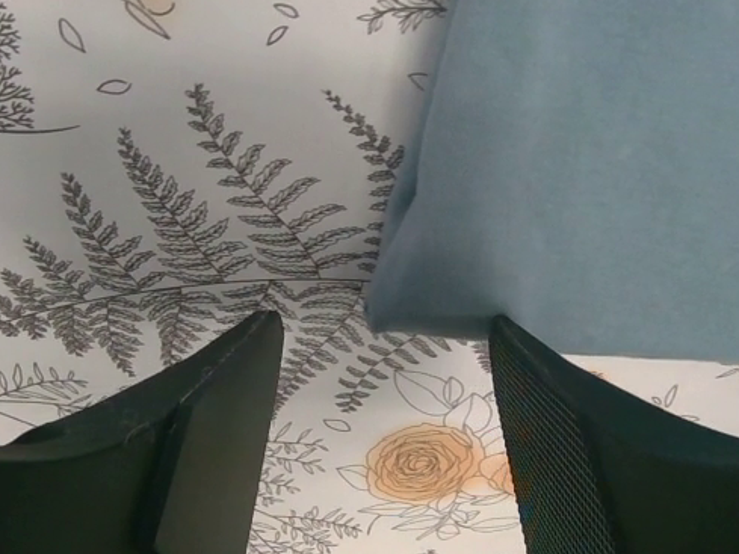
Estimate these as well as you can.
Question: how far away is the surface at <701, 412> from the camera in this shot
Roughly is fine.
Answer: The camera sees the surface at <701, 412> at a depth of 200 mm.

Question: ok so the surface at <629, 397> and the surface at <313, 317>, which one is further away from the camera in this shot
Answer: Depth comparison of the surface at <629, 397> and the surface at <313, 317>: the farther is the surface at <313, 317>.

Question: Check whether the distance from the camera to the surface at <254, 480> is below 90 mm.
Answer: no

